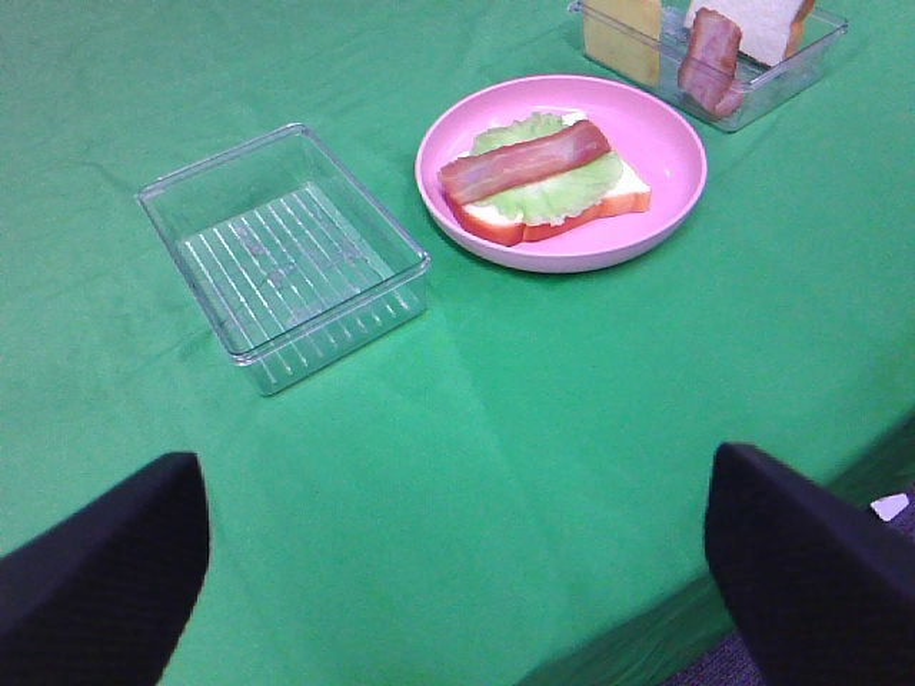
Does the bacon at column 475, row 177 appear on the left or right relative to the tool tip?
Right.

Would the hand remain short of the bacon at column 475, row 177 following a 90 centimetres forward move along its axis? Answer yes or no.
No.

